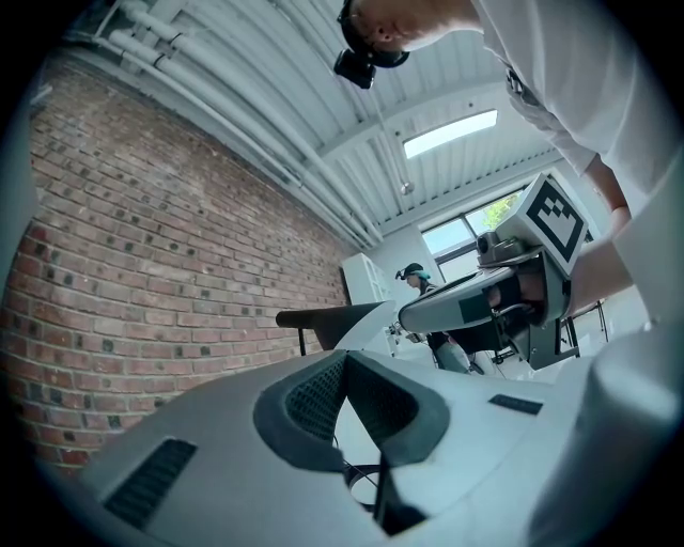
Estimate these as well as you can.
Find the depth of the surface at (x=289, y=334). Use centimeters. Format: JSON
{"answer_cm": 89}
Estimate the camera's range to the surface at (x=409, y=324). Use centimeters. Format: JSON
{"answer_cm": 14}
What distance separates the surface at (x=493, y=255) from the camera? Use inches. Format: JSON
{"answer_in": 5}
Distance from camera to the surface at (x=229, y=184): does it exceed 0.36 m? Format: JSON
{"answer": true}
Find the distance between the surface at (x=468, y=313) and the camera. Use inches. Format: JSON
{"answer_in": 4}
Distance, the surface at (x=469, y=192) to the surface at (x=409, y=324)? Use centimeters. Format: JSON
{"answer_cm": 359}
